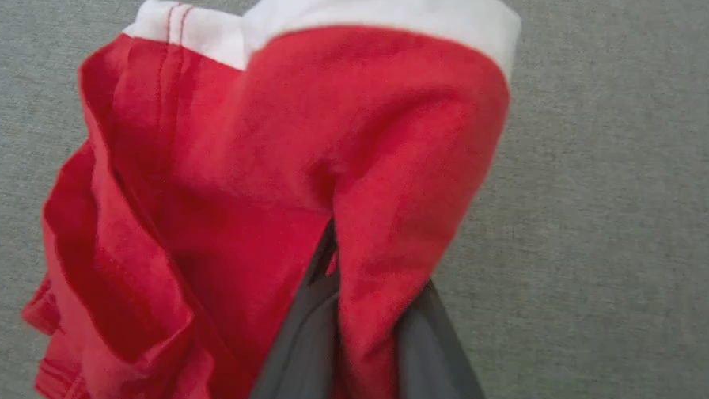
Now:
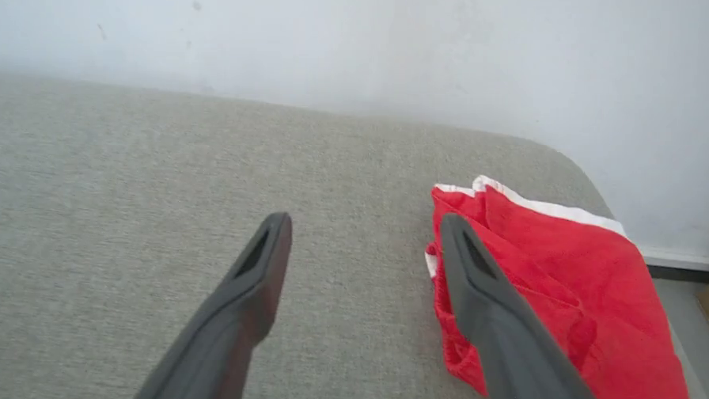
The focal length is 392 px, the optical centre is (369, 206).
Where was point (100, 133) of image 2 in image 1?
out of view
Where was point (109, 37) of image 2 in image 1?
out of view
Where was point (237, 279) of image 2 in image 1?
on the gripper
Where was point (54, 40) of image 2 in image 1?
out of view
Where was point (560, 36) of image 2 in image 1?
out of view
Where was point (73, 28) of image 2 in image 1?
out of view
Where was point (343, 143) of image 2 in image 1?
out of view
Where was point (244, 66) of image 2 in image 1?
out of view
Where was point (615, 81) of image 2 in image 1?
out of view
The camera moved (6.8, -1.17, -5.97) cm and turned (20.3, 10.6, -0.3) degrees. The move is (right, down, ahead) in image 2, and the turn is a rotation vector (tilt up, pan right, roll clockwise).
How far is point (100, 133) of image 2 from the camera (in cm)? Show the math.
Match in image 1: out of view, so can't triangulate
Depth ≈ 33.0 cm
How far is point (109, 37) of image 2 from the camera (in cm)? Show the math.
Match in image 1: out of view, so can't triangulate
Depth ≈ 46.9 cm
